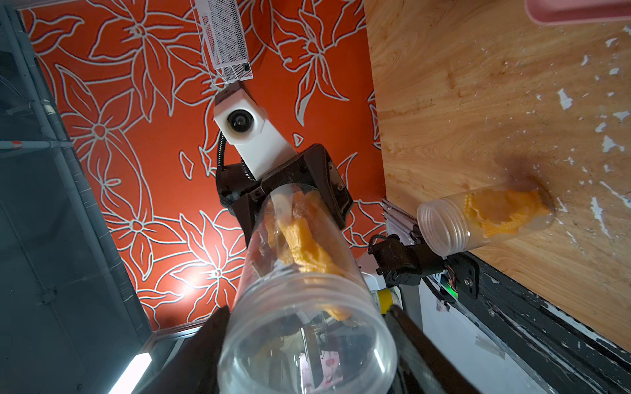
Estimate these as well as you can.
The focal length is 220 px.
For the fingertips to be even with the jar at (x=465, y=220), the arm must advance 148 millimeters.
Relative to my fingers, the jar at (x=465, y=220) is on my right.
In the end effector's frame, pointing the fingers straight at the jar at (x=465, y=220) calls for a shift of 175 millimeters right and 50 millimeters down.
